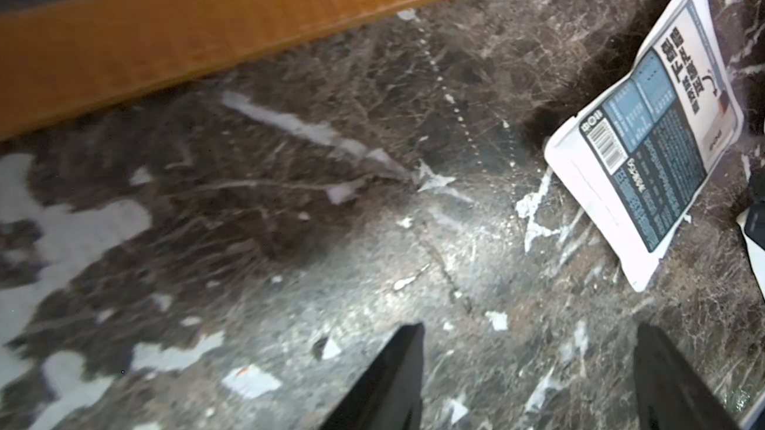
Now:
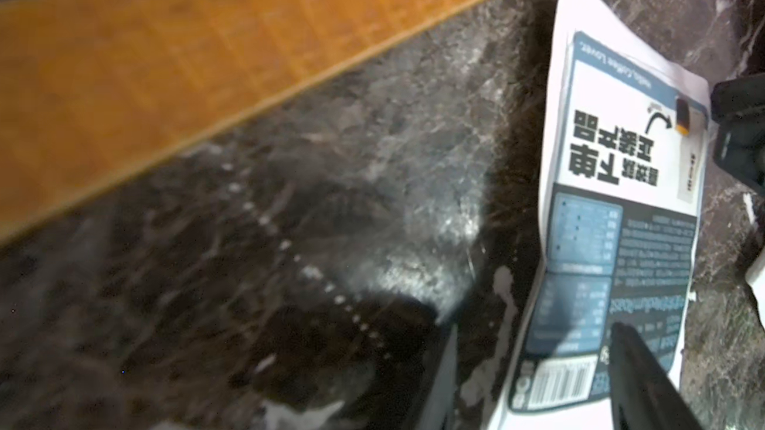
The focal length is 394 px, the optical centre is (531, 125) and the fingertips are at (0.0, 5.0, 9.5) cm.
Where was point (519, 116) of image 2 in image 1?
[568, 44]
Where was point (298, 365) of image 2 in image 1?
[437, 147]
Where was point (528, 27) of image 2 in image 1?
out of view
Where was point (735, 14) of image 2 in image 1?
[742, 8]
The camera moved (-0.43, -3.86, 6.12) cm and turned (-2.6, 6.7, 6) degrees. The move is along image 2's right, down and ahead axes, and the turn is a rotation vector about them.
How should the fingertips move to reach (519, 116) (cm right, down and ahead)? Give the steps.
In image 1: (568, 44)
Lens distortion: small, but non-square pixels can throw off triangulation
Estimated depth ≈ 10.6 cm
Right of the camera = (x - centre x) * depth / focal length = (519 - 531) * 10.6 / 394 = -0.3 cm
Down from the camera = (y - centre y) * depth / focal length = (116 - 125) * 10.6 / 394 = -0.2 cm
From the fingertips = (right, down, depth) - fingertips = (-0.3, -0.2, 10.6) - (0.0, 5.0, 9.5) = (-0.3, -5.2, 1.1) cm
Would closing now pinch that exact spot? no
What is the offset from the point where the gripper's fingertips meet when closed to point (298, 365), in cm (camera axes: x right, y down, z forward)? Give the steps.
In image 1: (437, 147)
Lens distortion: small
Corrected for the turn = (437, 147) rotated by (2.6, -6.7, -6) degrees = (389, 142)
Shift in y = 142 - 365 = -223 px
Pixels from centre = 142 - 125 = 17 px
Depth = (focal length * move down - pixels from centre * move ahead) / shift = (394 * (-3.86) - 17 * 6.12) / (-223) = (-1520.84 - 104.04) / (-223) = -1624.88 / (-223) = 7.3 cm
Right of the camera ≈ -4.3 cm
Down from the camera ≈ 4.2 cm
From the fingertips = (right, down, depth) - fingertips = (-4.3, 4.2, 7.3) - (0.0, 5.0, 9.5) = (-4.3, -0.8, -2.2) cm
Would closing now pinch that exact spot? no
